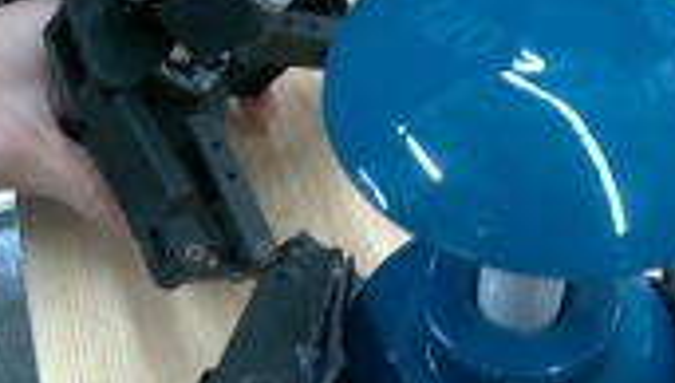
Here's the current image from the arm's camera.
Order the spot at pixel (223, 167) and the spot at pixel (112, 250) by distance to the camera: which is closest?

The spot at pixel (223, 167).

Measure the spot at pixel (57, 365) to the spot at pixel (223, 167), straight line. No need to be exact.

About 10 cm.

Distance of the spot at pixel (128, 369) from the lens? No need to be exact.

About 29 cm.

Is the camera more than 10 cm away from the spot at pixel (57, 365)? Yes or no?

Yes.

I want to know how far the spot at pixel (246, 163) is from the camera. No need to be exact.

About 35 cm.

How far into the scene is the spot at pixel (262, 242), counting from the camera? No need to be exact.

About 26 cm.

Where along the depth axis is the spot at pixel (65, 124), counting from the camera? No need to be exact.

About 28 cm.

